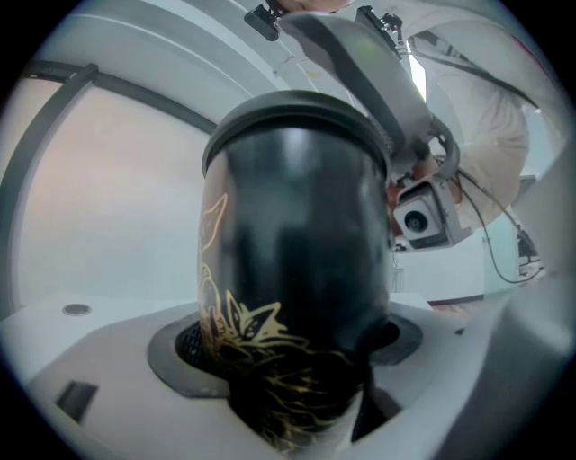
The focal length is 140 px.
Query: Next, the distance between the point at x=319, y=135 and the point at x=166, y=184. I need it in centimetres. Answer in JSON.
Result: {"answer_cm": 84.2}
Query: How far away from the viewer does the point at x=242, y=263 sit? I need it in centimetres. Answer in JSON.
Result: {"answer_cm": 7.2}
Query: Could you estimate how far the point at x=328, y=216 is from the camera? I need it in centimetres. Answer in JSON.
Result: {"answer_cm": 7.2}
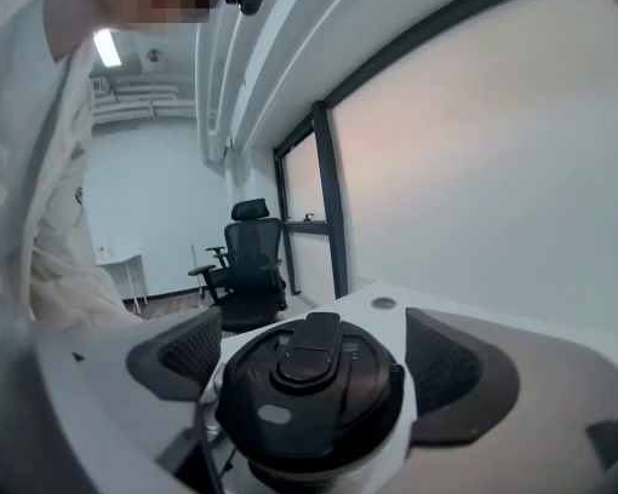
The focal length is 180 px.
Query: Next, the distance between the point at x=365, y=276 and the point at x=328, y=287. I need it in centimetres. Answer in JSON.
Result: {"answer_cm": 43.1}
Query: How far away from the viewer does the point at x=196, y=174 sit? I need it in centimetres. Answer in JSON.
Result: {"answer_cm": 227.9}
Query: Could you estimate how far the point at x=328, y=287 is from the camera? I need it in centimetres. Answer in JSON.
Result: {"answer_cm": 151.3}
